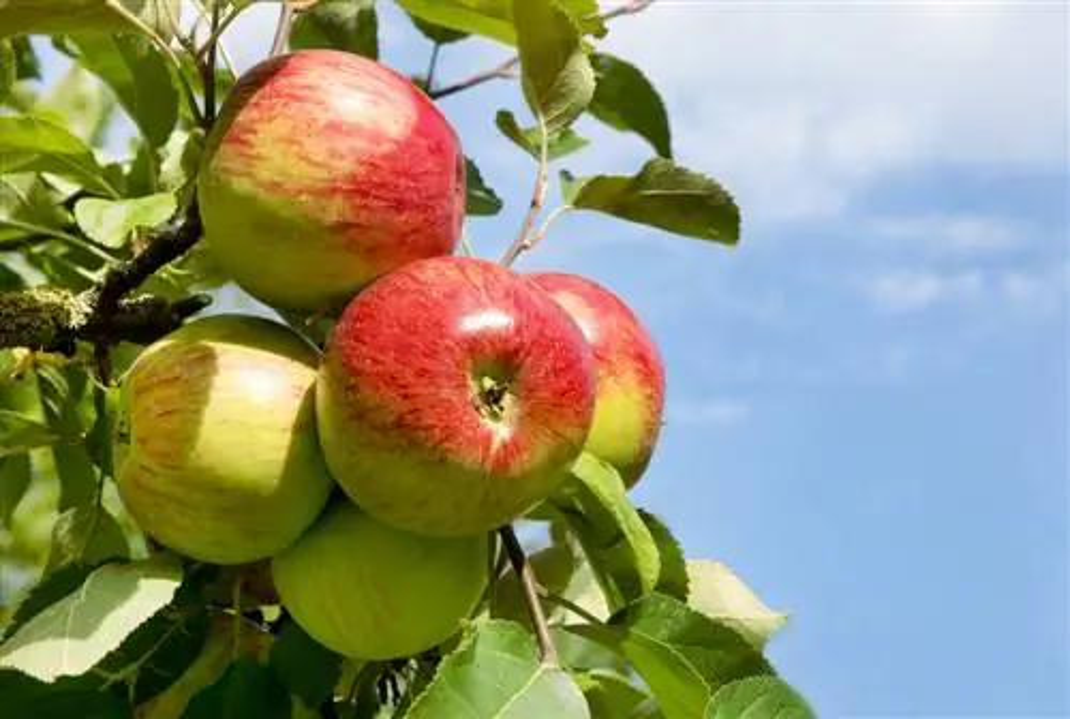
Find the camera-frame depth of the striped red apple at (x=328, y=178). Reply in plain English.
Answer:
The depth is 71.8 centimeters.
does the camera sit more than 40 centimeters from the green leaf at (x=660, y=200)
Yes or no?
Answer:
yes
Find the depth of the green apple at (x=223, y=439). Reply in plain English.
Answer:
71.5 centimeters, roughly.
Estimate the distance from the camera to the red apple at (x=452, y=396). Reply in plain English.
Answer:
69.4 centimeters.
